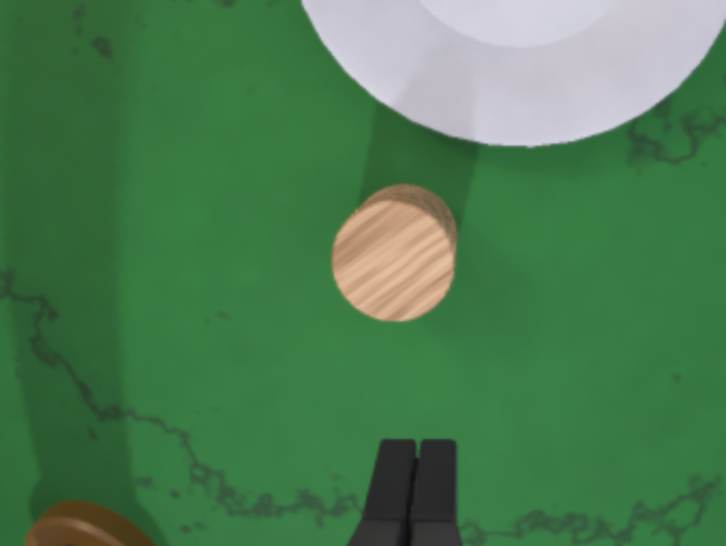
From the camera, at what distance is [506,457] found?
0.286 meters

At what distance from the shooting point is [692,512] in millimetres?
281

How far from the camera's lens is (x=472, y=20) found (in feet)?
0.779

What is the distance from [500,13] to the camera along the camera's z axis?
0.235 meters

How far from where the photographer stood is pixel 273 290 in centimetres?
28.2

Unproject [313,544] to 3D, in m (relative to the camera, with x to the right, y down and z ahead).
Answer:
(-0.028, 0.134, 0.314)

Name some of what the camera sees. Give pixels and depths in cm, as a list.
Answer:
- cylinder [397,253]: 22.3 cm

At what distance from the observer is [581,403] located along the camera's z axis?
27.4 cm

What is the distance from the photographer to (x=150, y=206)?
0.922ft

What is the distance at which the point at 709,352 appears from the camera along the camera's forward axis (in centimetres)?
25.9
